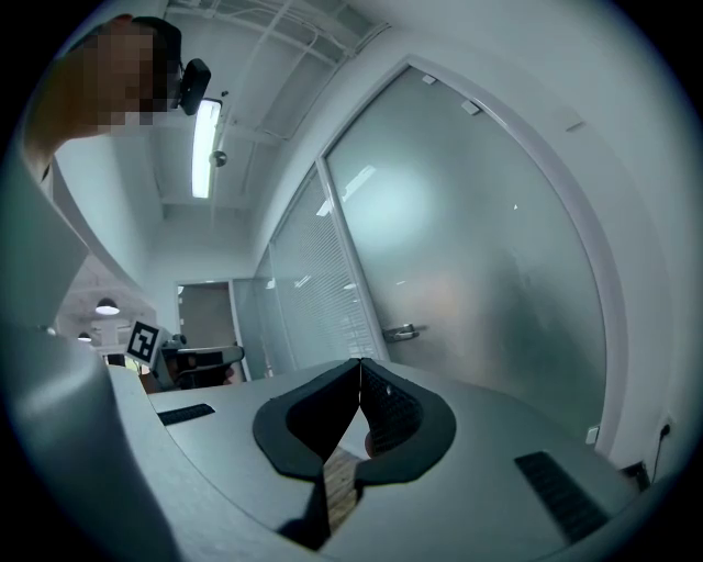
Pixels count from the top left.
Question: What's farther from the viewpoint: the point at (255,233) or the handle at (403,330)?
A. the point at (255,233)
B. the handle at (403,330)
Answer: A

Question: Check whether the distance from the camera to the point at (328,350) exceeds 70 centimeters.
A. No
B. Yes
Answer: B

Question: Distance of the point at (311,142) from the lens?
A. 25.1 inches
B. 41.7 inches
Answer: B

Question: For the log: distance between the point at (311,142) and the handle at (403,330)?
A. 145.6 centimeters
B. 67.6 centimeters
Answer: A

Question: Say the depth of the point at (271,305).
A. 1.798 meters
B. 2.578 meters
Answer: A

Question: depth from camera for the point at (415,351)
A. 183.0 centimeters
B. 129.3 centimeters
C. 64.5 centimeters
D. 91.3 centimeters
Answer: C

